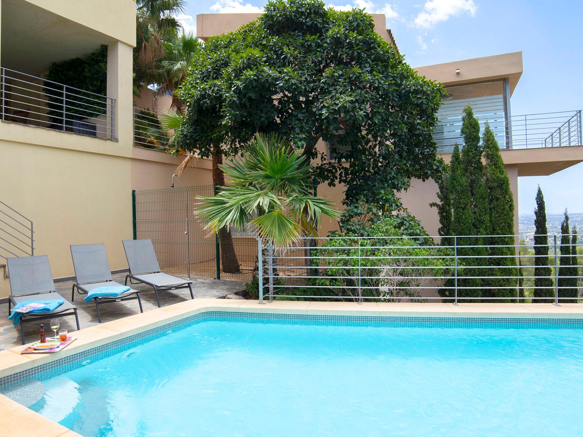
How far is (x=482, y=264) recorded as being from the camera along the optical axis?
939 centimetres

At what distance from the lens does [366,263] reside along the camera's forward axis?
774 cm

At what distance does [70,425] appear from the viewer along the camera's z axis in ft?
12.1

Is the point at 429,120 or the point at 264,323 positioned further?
the point at 429,120

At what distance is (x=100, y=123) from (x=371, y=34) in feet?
24.1

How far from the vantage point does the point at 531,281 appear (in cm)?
1084

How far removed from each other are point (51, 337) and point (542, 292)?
1000 centimetres

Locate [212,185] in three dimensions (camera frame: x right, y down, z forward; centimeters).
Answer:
(-231, -96, 1217)

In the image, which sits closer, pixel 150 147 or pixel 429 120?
pixel 429 120

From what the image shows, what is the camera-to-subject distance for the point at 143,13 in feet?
45.7

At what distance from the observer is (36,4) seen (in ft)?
29.6

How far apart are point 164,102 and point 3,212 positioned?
12083mm

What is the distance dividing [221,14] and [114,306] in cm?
994

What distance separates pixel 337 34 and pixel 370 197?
127 inches

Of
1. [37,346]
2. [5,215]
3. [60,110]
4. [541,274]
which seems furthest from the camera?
[60,110]

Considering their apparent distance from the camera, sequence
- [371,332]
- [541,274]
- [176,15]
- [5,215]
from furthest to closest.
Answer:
[176,15] > [541,274] > [5,215] > [371,332]

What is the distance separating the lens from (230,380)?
4.86 metres

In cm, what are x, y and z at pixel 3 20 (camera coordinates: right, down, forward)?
(-671, -460, 973)

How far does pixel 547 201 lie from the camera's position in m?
10.5

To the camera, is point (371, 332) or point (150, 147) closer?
point (371, 332)

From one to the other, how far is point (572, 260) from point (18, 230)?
12.6m

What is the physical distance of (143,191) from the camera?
1148 centimetres

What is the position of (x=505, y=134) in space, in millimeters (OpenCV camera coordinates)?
(5486, -2156, 10976)
